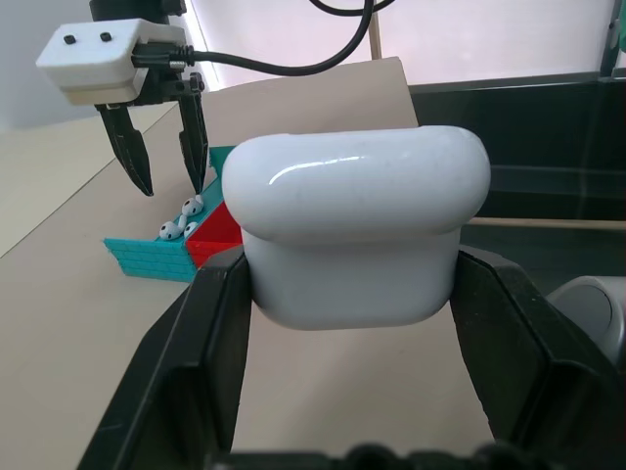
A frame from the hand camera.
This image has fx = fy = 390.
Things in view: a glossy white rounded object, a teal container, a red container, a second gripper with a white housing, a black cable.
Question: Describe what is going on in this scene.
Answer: A dark gripper holds a glossy white object with rounded edges close to the camera. Behind it, a second robot gripper with a white housing and black fingers hangs above teal and red containers, with small white ball-like objects in the teal one. A black cable runs from the second gripper across the top of the view.

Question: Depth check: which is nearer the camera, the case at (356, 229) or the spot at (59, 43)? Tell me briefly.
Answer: Closer: the case at (356, 229)

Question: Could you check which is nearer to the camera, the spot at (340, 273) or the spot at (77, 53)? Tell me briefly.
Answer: Pretty sure it's the spot at (340, 273).

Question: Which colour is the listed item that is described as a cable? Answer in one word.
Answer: Black

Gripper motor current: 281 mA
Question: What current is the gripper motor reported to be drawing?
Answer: The gripper motor is drawing 281 mA.

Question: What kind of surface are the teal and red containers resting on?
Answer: They are resting on a plain, flat beige surface.

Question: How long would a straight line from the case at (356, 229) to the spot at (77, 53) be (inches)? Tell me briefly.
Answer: Estimated: 7.5 inches.

